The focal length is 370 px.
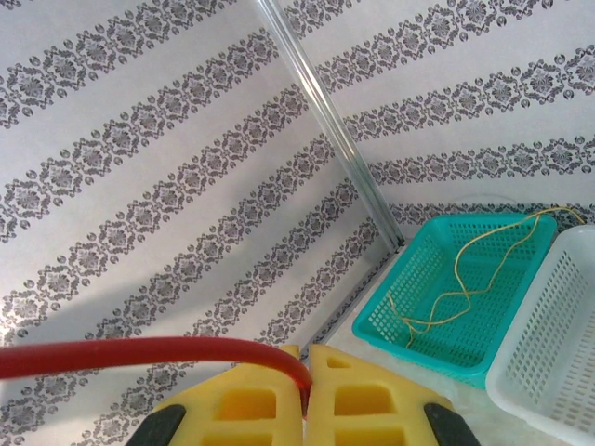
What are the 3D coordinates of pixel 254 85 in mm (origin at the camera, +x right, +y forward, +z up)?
(-95, 795, 309)

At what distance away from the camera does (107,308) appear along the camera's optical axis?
26.14 inches

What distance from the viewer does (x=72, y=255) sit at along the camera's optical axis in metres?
0.627

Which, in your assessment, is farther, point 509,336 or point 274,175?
point 274,175

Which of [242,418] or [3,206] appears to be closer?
[242,418]

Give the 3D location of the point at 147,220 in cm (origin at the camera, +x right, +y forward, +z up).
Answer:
(-28.6, 69.3, 1.2)

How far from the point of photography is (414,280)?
0.779 m

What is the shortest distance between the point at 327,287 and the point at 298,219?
7.88 inches

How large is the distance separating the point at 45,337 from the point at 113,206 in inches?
9.77

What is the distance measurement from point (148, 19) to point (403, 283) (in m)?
0.713

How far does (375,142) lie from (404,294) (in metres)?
0.361

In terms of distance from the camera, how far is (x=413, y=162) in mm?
834

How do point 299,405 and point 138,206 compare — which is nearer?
point 299,405

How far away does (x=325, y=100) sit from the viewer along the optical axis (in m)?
0.873

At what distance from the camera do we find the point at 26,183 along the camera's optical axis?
0.584m

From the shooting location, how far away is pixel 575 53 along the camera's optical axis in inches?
19.72

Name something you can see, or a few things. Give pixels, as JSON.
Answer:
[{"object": "red cable", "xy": [140, 355]}, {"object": "yellow cable", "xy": [451, 297]}]

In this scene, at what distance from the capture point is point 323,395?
0.067m
